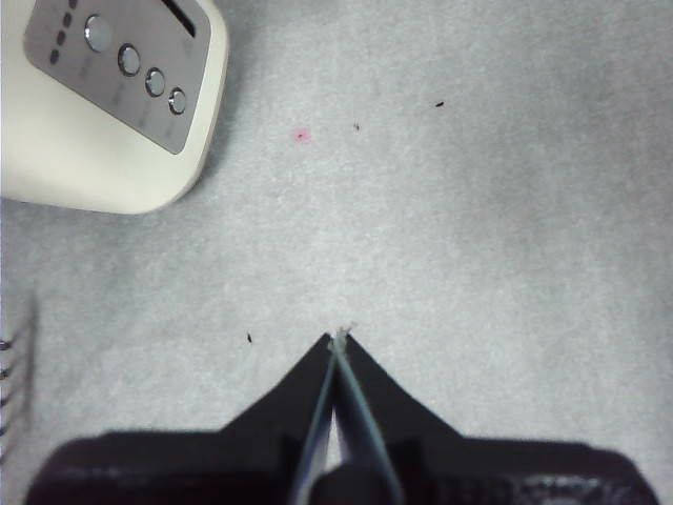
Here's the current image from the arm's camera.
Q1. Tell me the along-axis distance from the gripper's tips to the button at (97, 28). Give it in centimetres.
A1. approx. 9.5cm

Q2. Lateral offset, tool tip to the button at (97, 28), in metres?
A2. 0.099m to the left

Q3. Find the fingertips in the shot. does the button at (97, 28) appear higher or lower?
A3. higher

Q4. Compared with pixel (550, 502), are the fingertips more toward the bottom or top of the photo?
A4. top

